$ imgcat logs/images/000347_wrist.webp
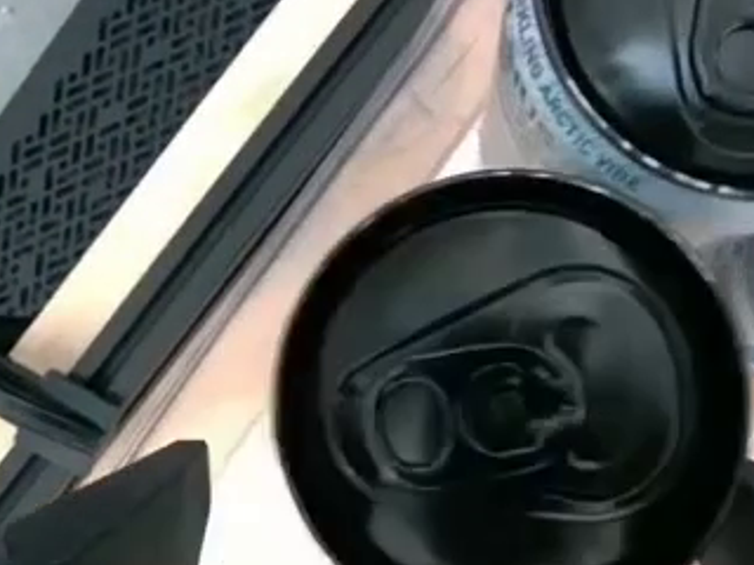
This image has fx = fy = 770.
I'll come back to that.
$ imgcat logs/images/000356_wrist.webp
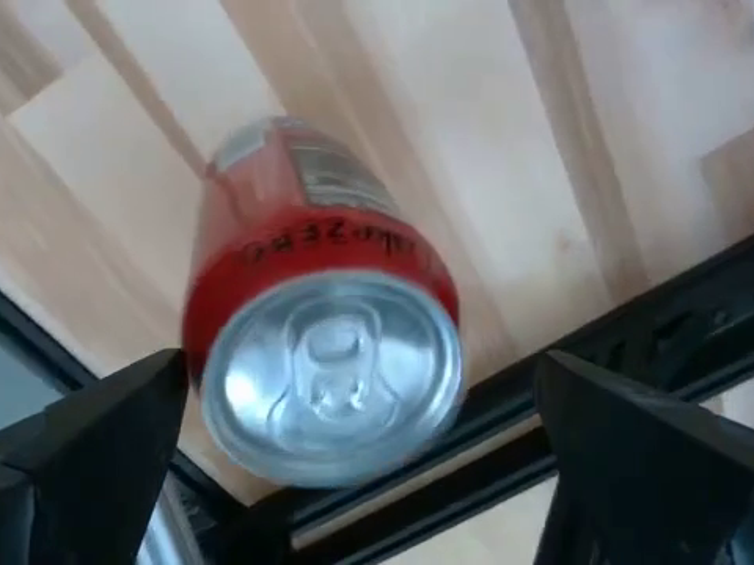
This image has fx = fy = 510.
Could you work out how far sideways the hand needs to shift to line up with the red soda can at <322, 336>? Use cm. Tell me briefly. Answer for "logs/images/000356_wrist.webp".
1cm left, more or less.
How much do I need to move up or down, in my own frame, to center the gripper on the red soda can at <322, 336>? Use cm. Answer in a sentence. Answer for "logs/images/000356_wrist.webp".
You need 1cm up.
